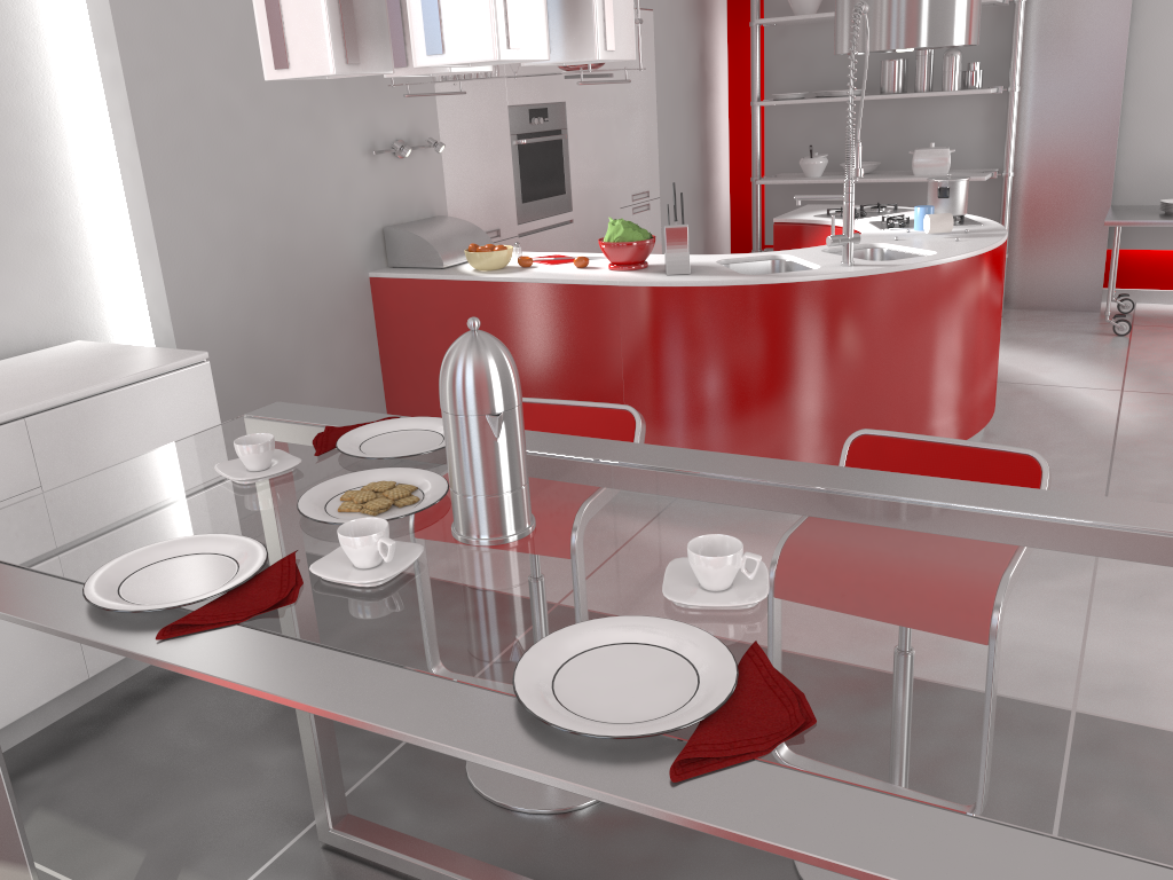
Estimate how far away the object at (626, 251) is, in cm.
404.1
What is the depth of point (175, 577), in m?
1.254
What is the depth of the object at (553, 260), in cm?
436.2
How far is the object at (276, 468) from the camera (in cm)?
163.1
